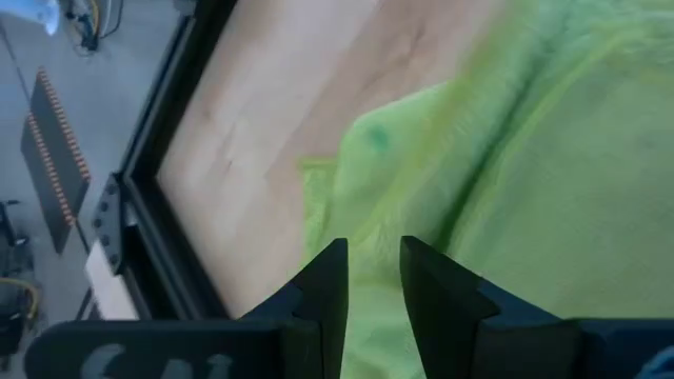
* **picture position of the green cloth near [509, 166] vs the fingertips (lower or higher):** higher
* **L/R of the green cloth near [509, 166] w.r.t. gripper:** right
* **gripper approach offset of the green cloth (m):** 0.024
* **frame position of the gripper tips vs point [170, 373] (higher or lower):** higher
